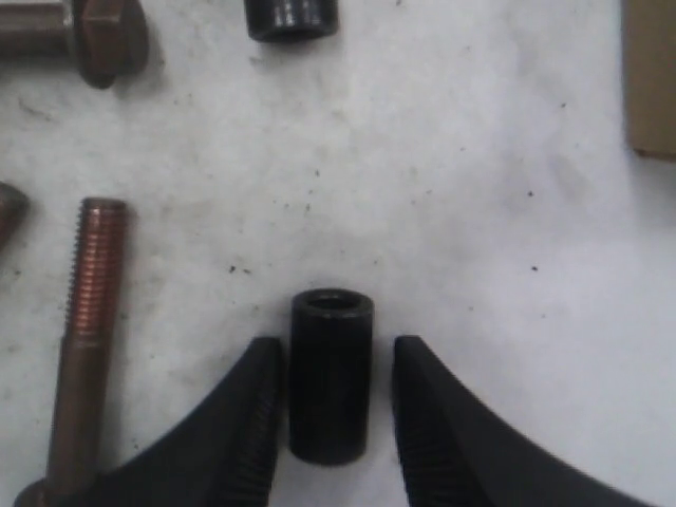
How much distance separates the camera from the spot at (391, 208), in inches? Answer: 4.6in.
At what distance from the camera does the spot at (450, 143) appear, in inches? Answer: 4.6in.
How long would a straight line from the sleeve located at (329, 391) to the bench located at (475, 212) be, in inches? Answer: 2.1in.
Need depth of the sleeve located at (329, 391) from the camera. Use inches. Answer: 4.2in.
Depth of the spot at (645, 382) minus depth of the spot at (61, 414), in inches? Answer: 1.0in.
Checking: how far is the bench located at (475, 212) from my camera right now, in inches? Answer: 4.7in.
